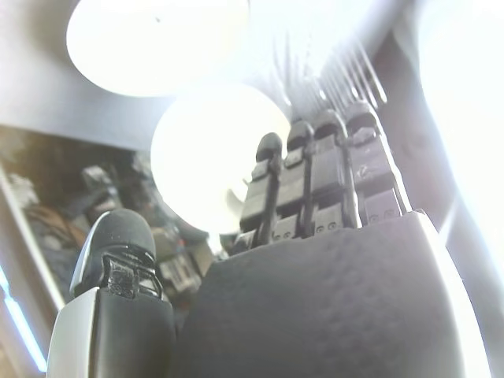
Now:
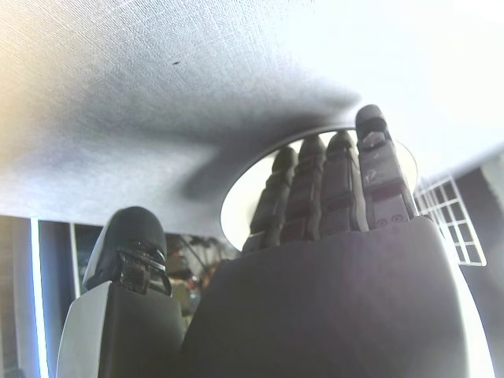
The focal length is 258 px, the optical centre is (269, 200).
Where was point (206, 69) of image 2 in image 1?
out of view
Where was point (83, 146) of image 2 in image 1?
out of view
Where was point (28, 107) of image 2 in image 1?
out of view
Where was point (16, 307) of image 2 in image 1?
out of view
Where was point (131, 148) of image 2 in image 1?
out of view
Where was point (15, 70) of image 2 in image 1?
out of view
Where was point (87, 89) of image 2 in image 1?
out of view
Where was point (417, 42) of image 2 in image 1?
out of view
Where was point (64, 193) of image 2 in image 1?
out of view
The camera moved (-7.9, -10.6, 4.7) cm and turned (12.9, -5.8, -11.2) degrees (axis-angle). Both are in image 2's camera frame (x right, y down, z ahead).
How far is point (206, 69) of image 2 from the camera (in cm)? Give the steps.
In image 1: out of view, so can't triangulate
Depth by eye ≈ 11.3 cm
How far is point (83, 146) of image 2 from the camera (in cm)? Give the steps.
In image 1: out of view, so can't triangulate
Depth by eye ≈ 14.6 cm
